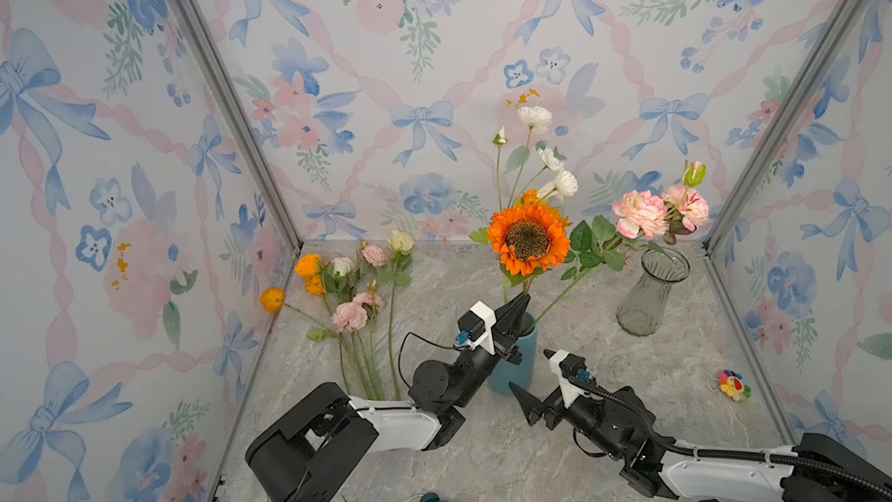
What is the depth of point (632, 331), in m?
1.04
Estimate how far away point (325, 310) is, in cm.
107.2
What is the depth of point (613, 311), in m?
1.09
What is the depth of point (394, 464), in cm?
85.9
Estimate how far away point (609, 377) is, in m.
0.98
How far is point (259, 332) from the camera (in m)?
1.11
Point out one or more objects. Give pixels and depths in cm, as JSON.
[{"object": "orange ranunculus flower bunch", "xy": [307, 265], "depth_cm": 111.3}]
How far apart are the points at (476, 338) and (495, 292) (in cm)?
52.0
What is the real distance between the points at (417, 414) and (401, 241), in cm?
65.1
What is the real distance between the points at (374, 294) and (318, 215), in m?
0.31
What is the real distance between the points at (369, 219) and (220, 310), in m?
0.45
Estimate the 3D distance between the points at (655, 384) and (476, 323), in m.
0.57
